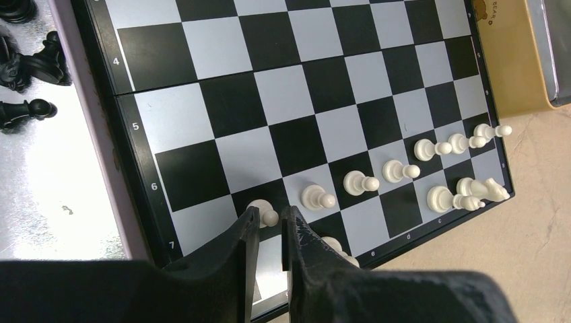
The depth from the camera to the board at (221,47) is 6.3 in.
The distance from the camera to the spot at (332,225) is 7.2 in.
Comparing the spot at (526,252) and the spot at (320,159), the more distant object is the spot at (526,252).
